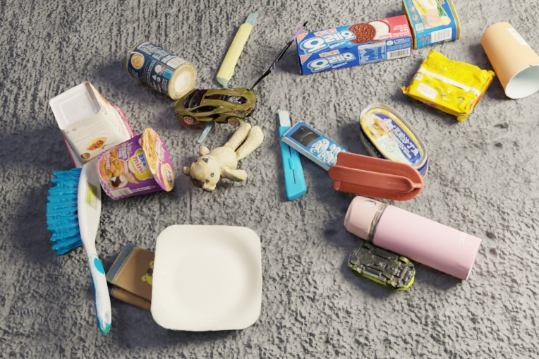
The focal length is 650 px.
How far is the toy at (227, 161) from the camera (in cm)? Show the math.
Opposite edges: (183, 173), (262, 130)
Actual size ~ 15.1 cm
Size in the image = sqrt((262 - 183)**2 + (173 - 130)**2) = 90 px
Distance = focal length * actual size / size in the image = 650 * 15.1 / 90 = 109.1 cm
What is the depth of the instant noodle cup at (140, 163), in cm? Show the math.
Opposite edges: (98, 171), (170, 157)
Actual size ~ 12.4 cm
Size in the image = sqrt((170 - 98)**2 + (171 - 157)**2) = 73 px
Distance = focal length * actual size / size in the image = 650 * 12.4 / 73 = 110.4 cm
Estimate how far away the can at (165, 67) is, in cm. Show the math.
Opposite edges: (128, 53), (193, 87)
Actual size ~ 13.8 cm
Size in the image = sqrt((193 - 128)**2 + (87 - 53)**2) = 73 px
Distance = focal length * actual size / size in the image = 650 * 13.8 / 73 = 122.9 cm
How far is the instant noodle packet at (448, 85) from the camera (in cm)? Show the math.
Opposite edges: (418, 68), (480, 99)
Actual size ~ 11.9 cm
Size in the image = sqrt((480 - 418)**2 + (99 - 68)**2) = 69 px
Distance = focal length * actual size / size in the image = 650 * 11.9 / 69 = 112.1 cm
